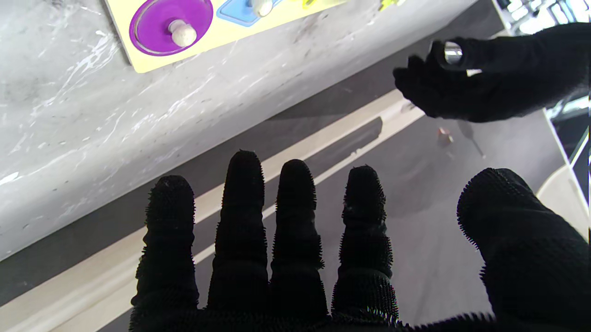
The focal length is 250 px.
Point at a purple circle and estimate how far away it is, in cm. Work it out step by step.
Location: (159, 38)
Endpoints: (129, 28), (208, 28)
Span in the image = 208 - 129 = 79 px
Physical span ≈ 4.6 cm
Depth = focal length × physical span / span in the image = 250 × 4.6 / 79 = 14.6 cm
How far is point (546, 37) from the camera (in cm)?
18.3
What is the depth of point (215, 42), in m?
0.179
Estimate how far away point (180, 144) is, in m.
0.357
